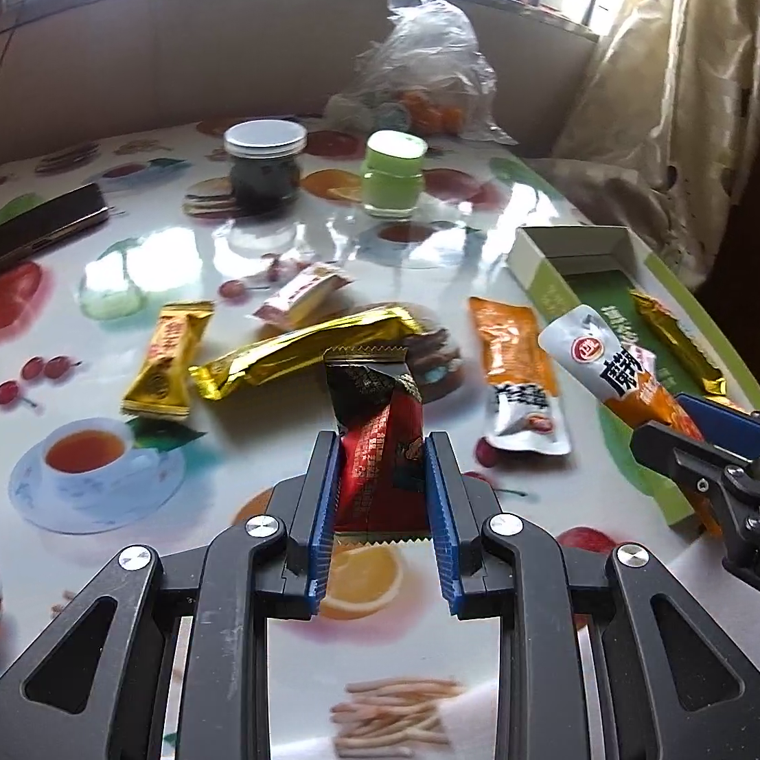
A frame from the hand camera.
Using a depth slice that isolates whichever of the phone and the red-and-black packet at column 371, row 386 is nearer, would the slice contain the red-and-black packet at column 371, row 386?
yes
In a mirror-image copy of this picture, where would the red-and-black packet at column 371, row 386 be relative to the phone: right or left?
left
From this camera angle, which side of the red-and-black packet at column 371, row 386 should you search to find the phone: right or left?
left
Pulling the small gold packet at column 161, row 386 toward the side edge of the photo it's closest to: right or left?
left
